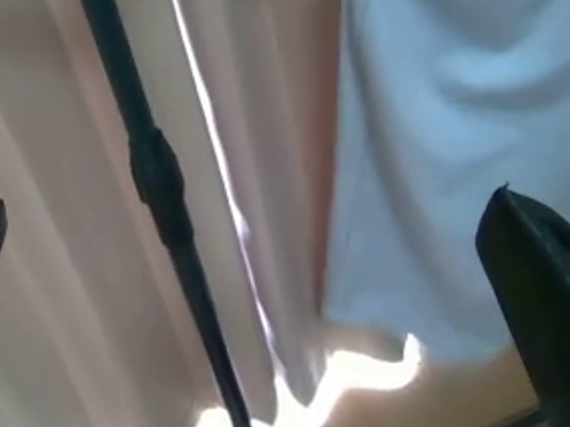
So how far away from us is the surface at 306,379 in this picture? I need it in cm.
112.7 centimetres
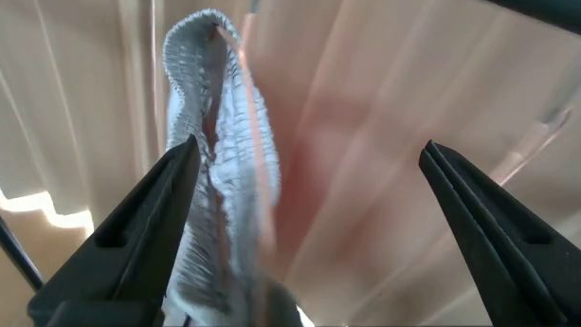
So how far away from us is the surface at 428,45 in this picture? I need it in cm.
44.9 centimetres
